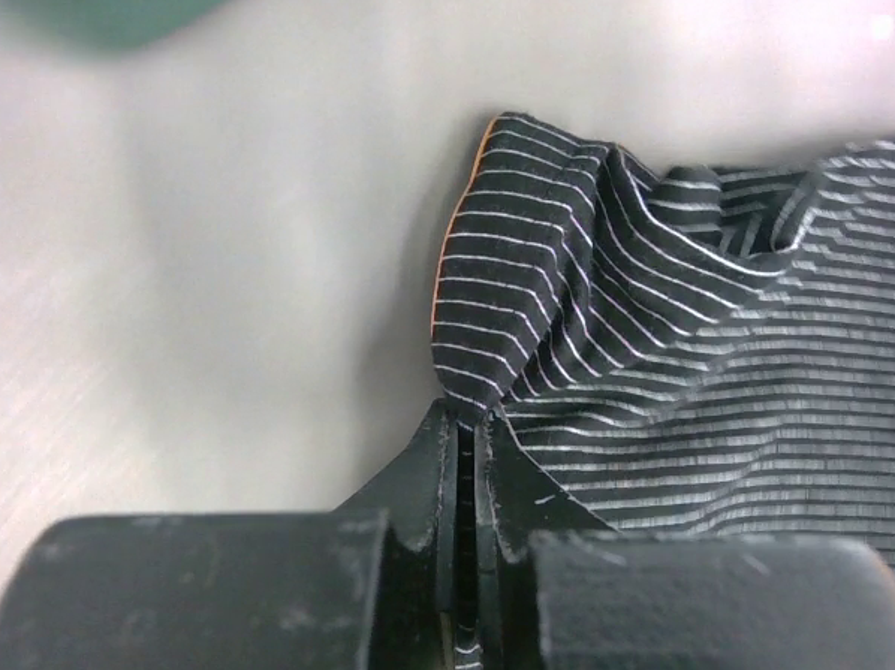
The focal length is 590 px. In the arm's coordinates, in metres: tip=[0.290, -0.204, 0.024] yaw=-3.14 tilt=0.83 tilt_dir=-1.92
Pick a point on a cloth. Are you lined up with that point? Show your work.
Cloth: pixel (701, 341)
Spot straight below the gripper: (452, 404)
Error right in the picture ≈ 0.072 m
Error up in the picture ≈ 0.016 m
Picture right, in the arm's axes = (cos(yaw), sin(yaw)) = (cos(-3.14), sin(-3.14)) = (-1.000, -0.002)
Picture up, in the arm's axes = (-sin(yaw), cos(yaw)) = (0.002, -1.000)
Move = error right * picture right + error up * picture up = 0.072 * (-1.000, -0.002) + 0.016 * (0.002, -1.000) = (-0.072, -0.016) m
Target = tip + move = (0.290, -0.204) + (-0.072, -0.016) = (0.218, -0.220) m
Length of the move = sqrt((-0.072)^2 + (-0.016)^2) = 0.074 m
Lined up (within 0.02 m)? 0.074 >= 0.02, so no
